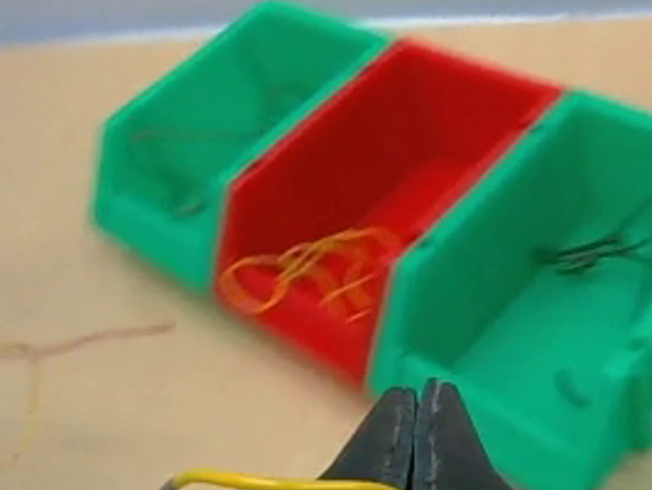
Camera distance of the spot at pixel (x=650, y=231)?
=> Estimated at 49.1 cm.
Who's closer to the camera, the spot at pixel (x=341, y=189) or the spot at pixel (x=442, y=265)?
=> The spot at pixel (x=442, y=265) is nearer.
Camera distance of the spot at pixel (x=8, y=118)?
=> About 80.0 cm from the camera.
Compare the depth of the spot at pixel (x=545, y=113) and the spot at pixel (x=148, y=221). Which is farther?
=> The farther one is the spot at pixel (x=148, y=221).
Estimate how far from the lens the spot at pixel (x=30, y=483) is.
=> 52.1 cm, roughly.
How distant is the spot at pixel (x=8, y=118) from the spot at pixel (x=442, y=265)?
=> Somewhere around 47.7 cm.
